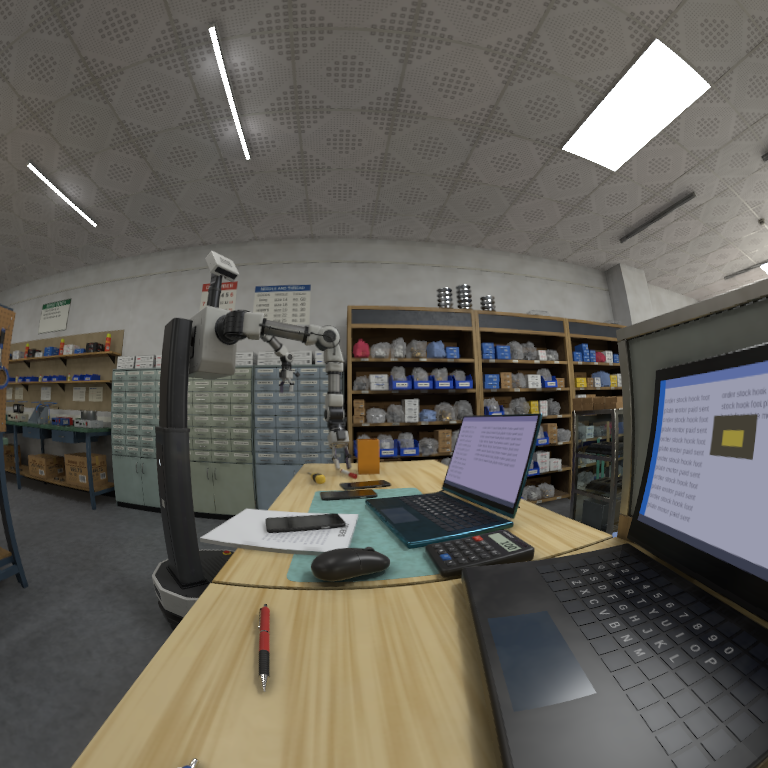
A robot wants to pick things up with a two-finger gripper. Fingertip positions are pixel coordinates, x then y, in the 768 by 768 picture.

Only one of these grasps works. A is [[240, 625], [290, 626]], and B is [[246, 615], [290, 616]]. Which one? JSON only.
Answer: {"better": "A", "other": "off_balance"}

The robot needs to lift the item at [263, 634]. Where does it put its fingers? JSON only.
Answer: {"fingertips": [[249, 644], [281, 643]]}

